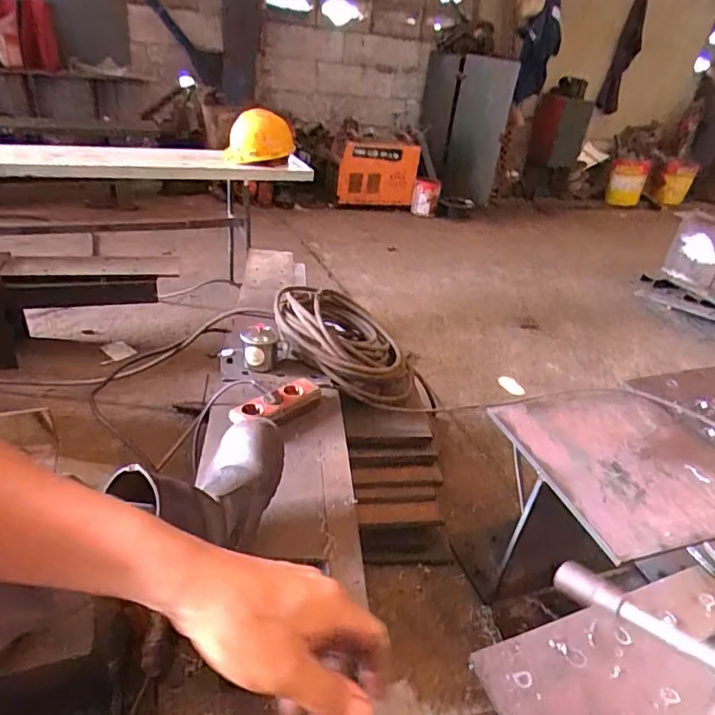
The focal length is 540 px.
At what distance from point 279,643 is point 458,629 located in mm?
938

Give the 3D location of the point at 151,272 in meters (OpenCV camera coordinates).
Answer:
(-0.688, -0.283, 1.787)

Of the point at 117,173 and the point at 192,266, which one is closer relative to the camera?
the point at 117,173

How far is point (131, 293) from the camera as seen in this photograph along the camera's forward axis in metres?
1.823

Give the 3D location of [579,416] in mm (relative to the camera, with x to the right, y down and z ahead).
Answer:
(471, 124, 1136)

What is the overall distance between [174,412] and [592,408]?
3.857 feet

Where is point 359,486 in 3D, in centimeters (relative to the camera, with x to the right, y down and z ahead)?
(0.4, 29.1, 121.4)

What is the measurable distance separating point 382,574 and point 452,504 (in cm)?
36.5

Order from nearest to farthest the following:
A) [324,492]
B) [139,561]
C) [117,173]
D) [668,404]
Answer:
1. [139,561]
2. [324,492]
3. [668,404]
4. [117,173]

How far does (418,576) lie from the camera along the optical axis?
1243 millimetres

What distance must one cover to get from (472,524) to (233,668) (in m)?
1.239

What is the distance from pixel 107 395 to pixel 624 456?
4.737 ft

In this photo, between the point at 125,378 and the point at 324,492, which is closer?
the point at 324,492

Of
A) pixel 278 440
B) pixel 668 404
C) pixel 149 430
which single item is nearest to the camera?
pixel 278 440

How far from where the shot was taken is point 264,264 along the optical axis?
80.14 inches

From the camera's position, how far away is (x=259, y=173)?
2.146 meters

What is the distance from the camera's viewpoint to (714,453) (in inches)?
43.14

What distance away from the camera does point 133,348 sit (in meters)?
2.012

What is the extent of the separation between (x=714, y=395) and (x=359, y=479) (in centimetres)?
88.7

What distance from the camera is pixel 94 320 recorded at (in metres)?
2.060

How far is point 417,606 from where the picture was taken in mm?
1188

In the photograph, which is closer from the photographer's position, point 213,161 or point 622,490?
point 622,490

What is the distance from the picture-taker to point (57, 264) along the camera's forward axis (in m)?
1.751
